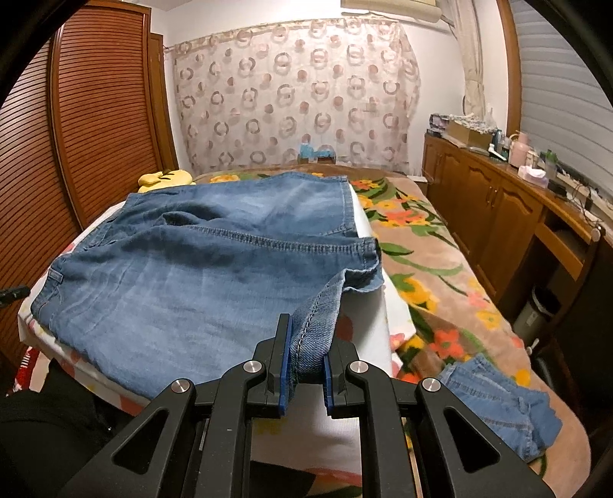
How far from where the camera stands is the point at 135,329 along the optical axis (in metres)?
0.150

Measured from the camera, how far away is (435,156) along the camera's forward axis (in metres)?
1.557

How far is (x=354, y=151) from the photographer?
1855mm

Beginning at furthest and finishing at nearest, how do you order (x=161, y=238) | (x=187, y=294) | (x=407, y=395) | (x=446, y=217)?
(x=446, y=217), (x=161, y=238), (x=187, y=294), (x=407, y=395)

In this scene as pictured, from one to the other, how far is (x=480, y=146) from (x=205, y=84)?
87.93 inches

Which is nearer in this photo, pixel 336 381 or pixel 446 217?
pixel 336 381

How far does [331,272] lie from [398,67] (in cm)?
208.6

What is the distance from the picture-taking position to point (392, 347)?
337 millimetres

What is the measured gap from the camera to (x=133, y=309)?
167 mm

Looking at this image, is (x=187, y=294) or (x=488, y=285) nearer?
(x=187, y=294)

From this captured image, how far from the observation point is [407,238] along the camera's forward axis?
63.5cm

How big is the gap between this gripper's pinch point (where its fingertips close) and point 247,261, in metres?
0.094

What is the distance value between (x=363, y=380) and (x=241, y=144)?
7.434ft

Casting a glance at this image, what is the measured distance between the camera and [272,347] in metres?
0.091

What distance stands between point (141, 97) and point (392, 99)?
1791 mm

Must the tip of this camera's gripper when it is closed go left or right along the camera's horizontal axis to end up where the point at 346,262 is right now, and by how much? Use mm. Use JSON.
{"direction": "right", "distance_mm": 33}

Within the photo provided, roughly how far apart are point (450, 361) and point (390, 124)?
192.2cm

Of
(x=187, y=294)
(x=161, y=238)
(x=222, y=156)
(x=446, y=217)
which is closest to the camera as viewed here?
(x=187, y=294)

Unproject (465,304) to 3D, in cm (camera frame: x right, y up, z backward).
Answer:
(32.7, -8.0, -40.8)

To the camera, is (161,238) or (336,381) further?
(161,238)

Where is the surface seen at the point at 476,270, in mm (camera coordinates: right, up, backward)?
(971, -28, -1117)

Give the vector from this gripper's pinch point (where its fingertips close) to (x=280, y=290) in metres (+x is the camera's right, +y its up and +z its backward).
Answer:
(-0.019, 0.018, -0.055)

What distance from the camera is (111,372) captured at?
114 mm

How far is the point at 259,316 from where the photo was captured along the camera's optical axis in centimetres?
16.5

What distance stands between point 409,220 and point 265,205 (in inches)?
23.33

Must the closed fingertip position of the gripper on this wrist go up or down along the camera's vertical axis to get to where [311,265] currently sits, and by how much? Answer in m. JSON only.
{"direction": "up", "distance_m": 0.037}

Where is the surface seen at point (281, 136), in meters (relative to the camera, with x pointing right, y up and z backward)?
(-0.190, 1.113, -1.875)
